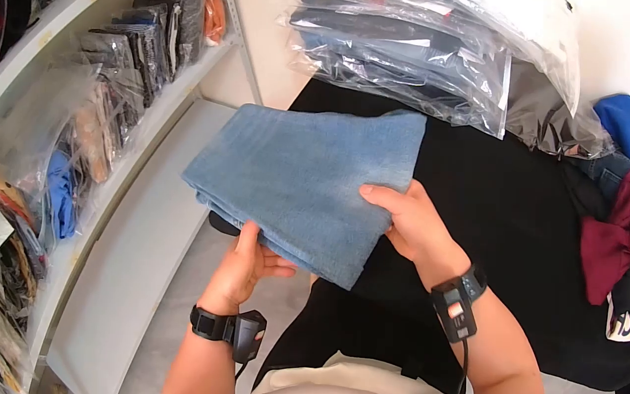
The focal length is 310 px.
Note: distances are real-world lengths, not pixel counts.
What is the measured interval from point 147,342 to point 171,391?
0.839 meters

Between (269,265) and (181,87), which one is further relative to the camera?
(181,87)

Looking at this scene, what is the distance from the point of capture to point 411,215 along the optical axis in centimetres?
31.6

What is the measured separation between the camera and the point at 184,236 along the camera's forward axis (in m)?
1.064

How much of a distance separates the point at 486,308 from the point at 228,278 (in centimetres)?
30.1

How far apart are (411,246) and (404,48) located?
0.992 feet

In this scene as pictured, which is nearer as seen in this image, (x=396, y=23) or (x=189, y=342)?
(x=189, y=342)

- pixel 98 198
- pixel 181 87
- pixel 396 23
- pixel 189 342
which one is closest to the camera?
pixel 189 342

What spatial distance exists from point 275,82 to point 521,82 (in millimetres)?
894

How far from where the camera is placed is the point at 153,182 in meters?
1.056

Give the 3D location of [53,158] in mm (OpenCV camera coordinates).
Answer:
(-562, -72, 471)

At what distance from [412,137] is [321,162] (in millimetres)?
122

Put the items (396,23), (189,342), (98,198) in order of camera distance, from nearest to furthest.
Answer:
(189,342), (396,23), (98,198)

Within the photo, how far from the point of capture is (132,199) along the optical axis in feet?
3.460

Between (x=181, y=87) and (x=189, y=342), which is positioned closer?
(x=189, y=342)

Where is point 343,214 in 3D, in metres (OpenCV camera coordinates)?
(0.033, 0.020, 0.348)

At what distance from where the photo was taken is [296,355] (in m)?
0.527

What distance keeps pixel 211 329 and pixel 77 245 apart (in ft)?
1.617

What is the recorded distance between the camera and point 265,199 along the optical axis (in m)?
0.368

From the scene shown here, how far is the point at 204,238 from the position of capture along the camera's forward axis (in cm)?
112.8

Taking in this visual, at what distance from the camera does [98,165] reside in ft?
1.925

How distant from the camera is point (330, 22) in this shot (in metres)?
0.431

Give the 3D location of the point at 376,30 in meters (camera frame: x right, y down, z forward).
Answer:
(0.092, -0.253, 0.408)
